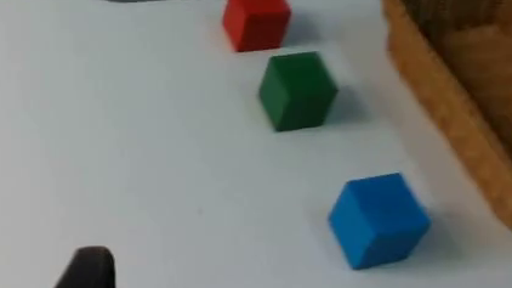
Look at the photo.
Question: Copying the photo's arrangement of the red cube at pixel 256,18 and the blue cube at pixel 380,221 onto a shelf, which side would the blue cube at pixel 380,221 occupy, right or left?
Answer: right

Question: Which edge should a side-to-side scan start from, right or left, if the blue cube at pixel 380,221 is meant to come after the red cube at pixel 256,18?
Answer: left

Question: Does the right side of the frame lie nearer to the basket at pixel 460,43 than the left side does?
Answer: yes

